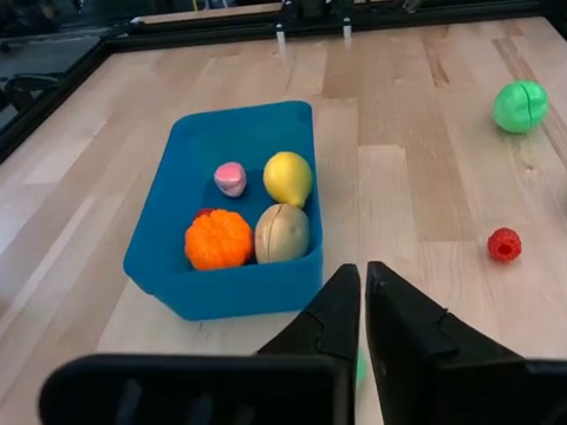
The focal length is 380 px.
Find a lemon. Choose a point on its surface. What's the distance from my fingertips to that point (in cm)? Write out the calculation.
Where the fingertips would meet: at (353, 283), depth: about 11.0 cm
Lemon: at (286, 169), depth: about 32.3 cm
Forward = object depth - fingertip depth = 32.3 - 11.0 = 21.3 cm
Right of the fingertips: about -3.7 cm
Down from the fingertips: about -5.9 cm
Straight-line distance = sqrt(forward^2 + right^2 + down^2) = sqrt(21.3^2 + (-3.7)^2 + (-5.9)^2) = 22.4 cm
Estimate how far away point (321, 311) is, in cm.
7.4
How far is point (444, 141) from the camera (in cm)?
39.4
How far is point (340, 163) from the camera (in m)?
0.386
